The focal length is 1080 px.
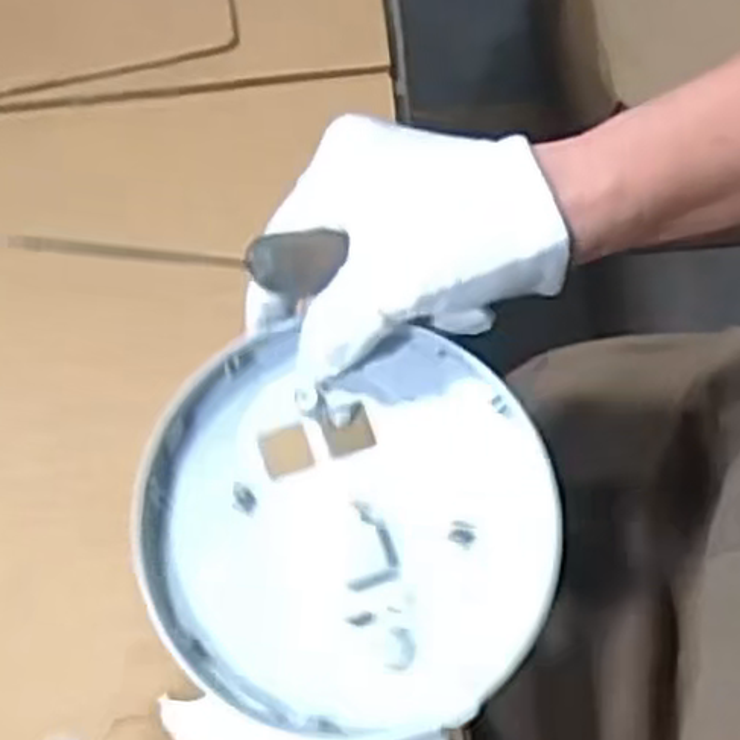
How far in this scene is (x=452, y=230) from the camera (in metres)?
0.34

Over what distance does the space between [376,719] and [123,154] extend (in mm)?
332

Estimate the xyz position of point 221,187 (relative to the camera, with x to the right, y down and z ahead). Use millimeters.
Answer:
(-79, -97, 566)

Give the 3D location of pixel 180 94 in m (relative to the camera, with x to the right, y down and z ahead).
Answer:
(-0.102, -0.147, 0.564)

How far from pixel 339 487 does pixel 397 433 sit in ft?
0.09

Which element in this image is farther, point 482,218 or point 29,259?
point 29,259

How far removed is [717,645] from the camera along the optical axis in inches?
17.39

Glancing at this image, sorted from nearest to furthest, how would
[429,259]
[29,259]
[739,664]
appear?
[429,259], [739,664], [29,259]

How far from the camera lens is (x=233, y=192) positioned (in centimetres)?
56.6

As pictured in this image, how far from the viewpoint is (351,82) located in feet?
1.84

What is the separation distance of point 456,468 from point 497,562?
0.03 m

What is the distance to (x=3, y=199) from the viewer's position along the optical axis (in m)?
0.56

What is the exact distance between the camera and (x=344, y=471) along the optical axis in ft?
1.25

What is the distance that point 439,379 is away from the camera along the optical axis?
1.244 ft

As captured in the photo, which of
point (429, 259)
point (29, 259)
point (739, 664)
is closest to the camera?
point (429, 259)

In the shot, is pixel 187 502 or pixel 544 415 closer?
pixel 187 502

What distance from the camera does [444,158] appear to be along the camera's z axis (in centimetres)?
35.7

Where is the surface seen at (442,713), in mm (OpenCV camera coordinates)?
(23, 110, 360)

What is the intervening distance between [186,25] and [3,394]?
22.0 cm

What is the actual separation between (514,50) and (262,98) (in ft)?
3.36

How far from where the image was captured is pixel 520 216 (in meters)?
0.34

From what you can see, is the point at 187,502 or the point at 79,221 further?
the point at 79,221

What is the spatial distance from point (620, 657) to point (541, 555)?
0.15m
